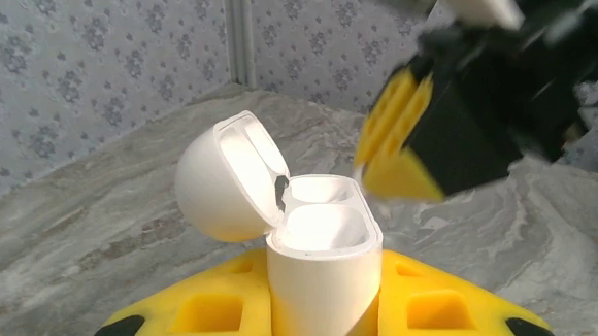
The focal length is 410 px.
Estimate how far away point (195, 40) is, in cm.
79.4
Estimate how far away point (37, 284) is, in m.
0.396
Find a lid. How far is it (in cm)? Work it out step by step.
Location: (233, 174)
Edges: (206, 132), (258, 236)
Apparent size = sqrt((258 - 206)**2 + (236 - 132)**2) = 116 px
Actual size ~ 2.0 cm
Distance from the camera = focal length * actual size / apparent size = 410 * 2.0 / 116 = 7.1 cm
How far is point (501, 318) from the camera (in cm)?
6.1
